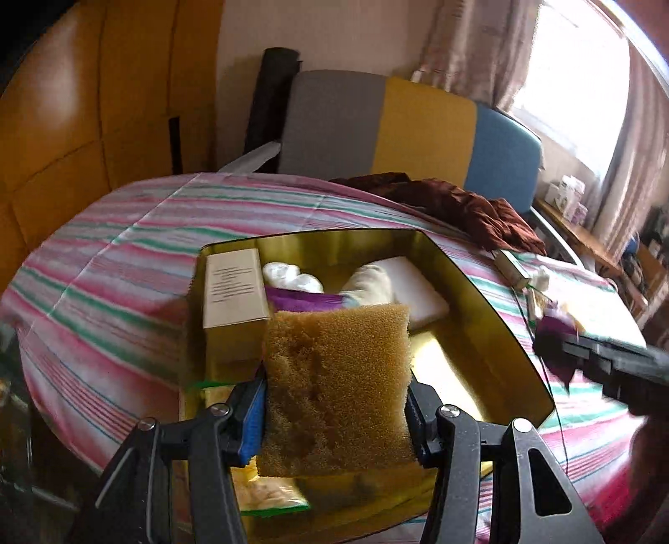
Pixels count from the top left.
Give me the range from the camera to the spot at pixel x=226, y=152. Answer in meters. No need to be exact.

About 1.20m from the camera.

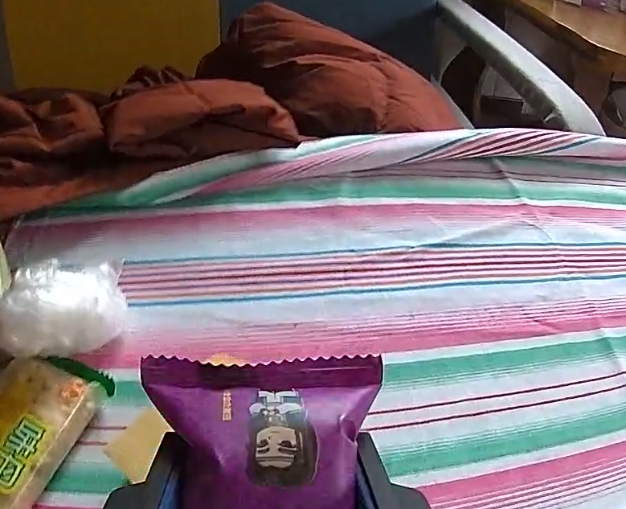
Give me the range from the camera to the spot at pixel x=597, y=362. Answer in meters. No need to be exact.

About 0.24m from the camera.

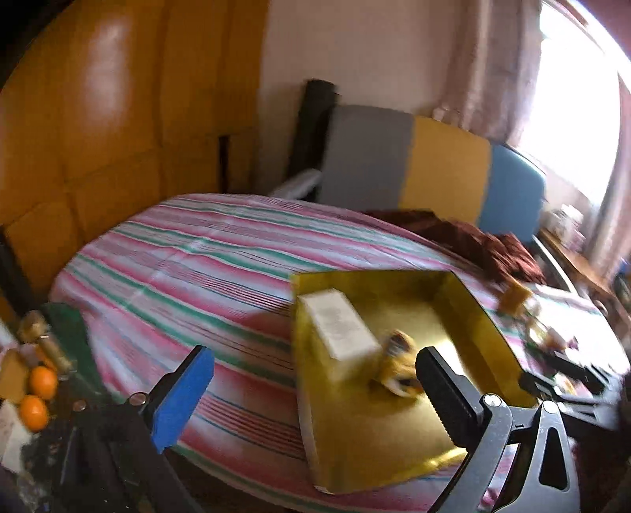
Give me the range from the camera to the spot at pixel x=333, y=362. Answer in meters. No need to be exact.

About 0.23m from the camera.

